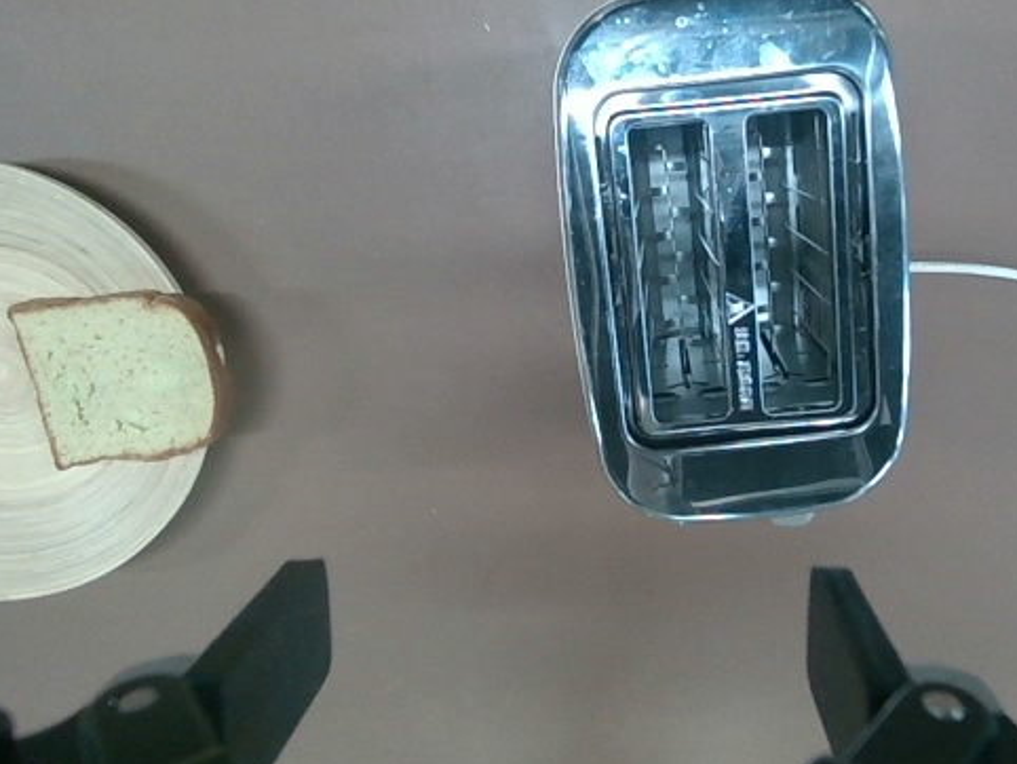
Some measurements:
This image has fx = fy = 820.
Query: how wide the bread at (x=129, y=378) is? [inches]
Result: 5.1
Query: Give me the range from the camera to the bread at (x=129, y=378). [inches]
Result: 21.5
